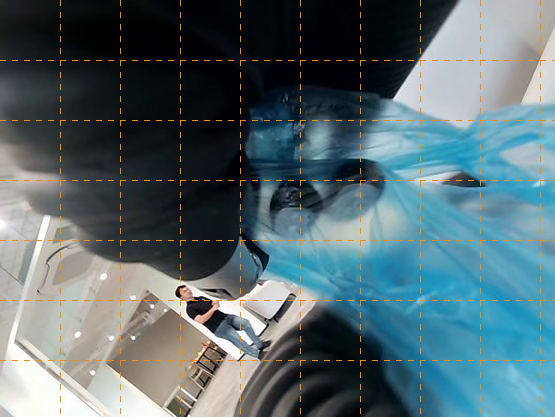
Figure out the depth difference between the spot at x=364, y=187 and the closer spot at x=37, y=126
2 in
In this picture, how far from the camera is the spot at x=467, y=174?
6 in
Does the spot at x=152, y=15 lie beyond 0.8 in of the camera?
Yes
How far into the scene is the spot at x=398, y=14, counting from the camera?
2 in
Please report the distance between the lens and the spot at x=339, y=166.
4 in
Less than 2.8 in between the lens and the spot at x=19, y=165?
Yes
